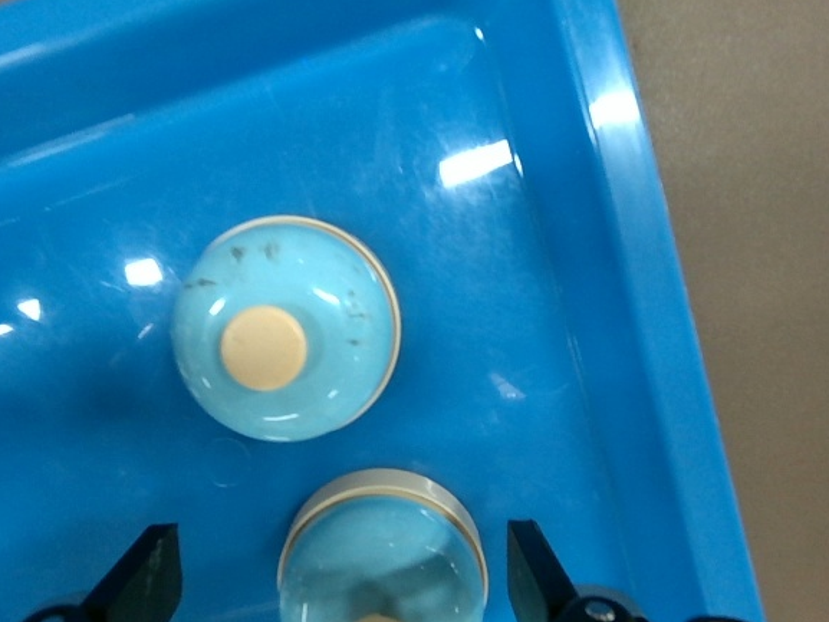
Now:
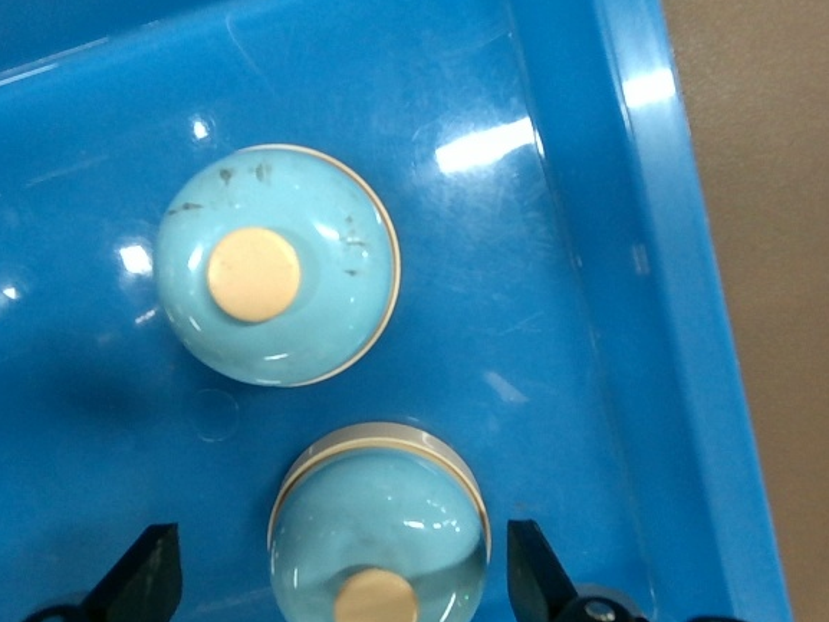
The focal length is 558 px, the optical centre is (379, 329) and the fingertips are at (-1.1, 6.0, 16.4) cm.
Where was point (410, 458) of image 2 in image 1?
[410, 506]
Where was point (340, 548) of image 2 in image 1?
[345, 594]
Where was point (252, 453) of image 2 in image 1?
[263, 494]
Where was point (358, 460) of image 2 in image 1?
[363, 507]
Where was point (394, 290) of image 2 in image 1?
[395, 348]
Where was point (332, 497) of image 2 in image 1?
[339, 544]
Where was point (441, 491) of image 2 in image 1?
[439, 537]
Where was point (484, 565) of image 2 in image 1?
[481, 605]
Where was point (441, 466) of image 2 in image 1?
[439, 512]
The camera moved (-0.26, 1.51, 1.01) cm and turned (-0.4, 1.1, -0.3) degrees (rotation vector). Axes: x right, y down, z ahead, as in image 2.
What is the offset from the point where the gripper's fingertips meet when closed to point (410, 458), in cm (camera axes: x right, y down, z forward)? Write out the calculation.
Same point in image 1: (410, 506)
Lens distortion: small
Without the rotation = (410, 506) rotated by (0.4, -1.1, 0.3) degrees = (398, 502)
Shift in y = 502 - 458 = 44 px
Pixels from centre = 502 - 329 = 173 px
Depth = (focal length * move down - pixels from centre * move ahead) / shift = (558 * 1.51 - 173 * 1.01) / 44 = (842.58 - 174.73) / 44 = 667.85 / 44 = 15.2 cm
Right of the camera = (x - centre x) * depth / focal length = (410 - 379) * 15.2 / 558 = 0.8 cm
Down from the camera = (y - centre y) * depth / focal length = (458 - 329) * 15.2 / 558 = 3.5 cm
From the fingertips = (right, down, depth) - fingertips = (0.8, 3.5, 15.2) - (-1.1, 6.0, 16.4) = (1.9, -2.5, -1.2) cm
Would closing now pinch that exact spot? no
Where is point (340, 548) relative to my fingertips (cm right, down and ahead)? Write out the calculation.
Same point in image 1: (345, 594)
Lens distortion: small
Without the rotation = (345, 594) rotated by (0.4, -1.1, 0.3) degrees = (333, 589)
Shift in y = 589 - 548 = 41 px
Pixels from centre = 589 - 329 = 260 px
Depth = (focal length * move down - pixels from centre * move ahead) / shift = (558 * 1.51 - 260 * 1.01) / 41 = (842.58 - 262.6) / 41 = 579.98 / 41 = 14.1 cm
Right of the camera = (x - centre x) * depth / focal length = (340 - 379) * 14.1 / 558 = -1.0 cm
Down from the camera = (y - centre y) * depth / focal length = (548 - 329) * 14.1 / 558 = 5.5 cm
From the fingertips = (right, down, depth) - fingertips = (-1.0, 5.5, 14.1) - (-1.1, 6.0, 16.4) = (0.1, -0.5, -2.3) cm
Would closing now pinch that exact spot? yes
